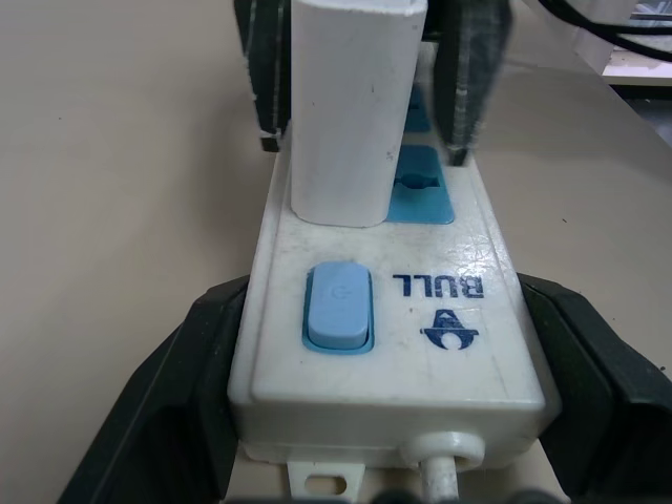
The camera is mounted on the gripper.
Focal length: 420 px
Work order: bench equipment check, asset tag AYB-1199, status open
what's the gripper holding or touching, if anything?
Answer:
looks like a white power strip between its jaws
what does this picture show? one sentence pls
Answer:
A close-up of a white and blue BULL power strip on a beige surface, with black gripper parts around it.
which of the power strip located at (390,335) and the spot at (191,273) does the camera see from farther away
Answer:
spot at (191,273)
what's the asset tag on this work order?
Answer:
AYB-1199
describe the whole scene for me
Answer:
A white BULL power strip with a blue switch and blue sockets lies on a plain beige surface, with black gripper parts on both sides. A white block stands on top of the strip, and a white cord comes out of the near end. Black cables are visible in the top right corner.
